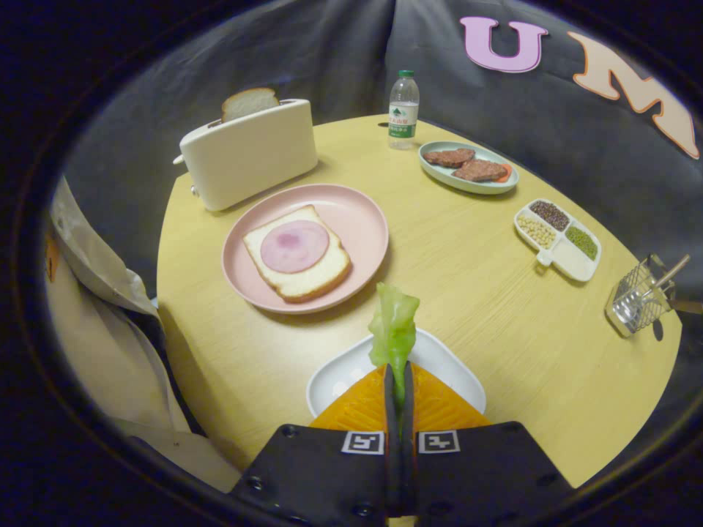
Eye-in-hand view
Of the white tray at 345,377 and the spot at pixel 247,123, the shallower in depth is the white tray at 345,377.
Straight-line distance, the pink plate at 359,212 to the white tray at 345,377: 22.8 centimeters.
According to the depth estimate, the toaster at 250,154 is 30.9 centimeters from the camera.
